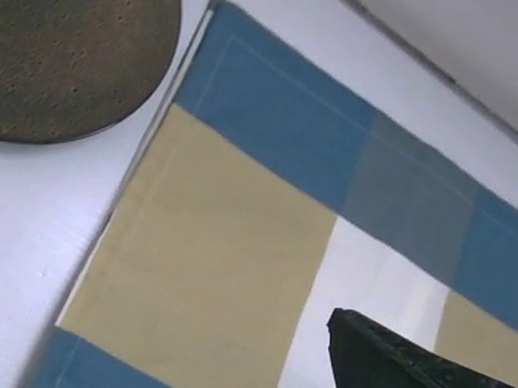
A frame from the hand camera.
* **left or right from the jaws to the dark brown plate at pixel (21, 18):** Left.
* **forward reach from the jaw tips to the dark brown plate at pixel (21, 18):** 0.311 metres.
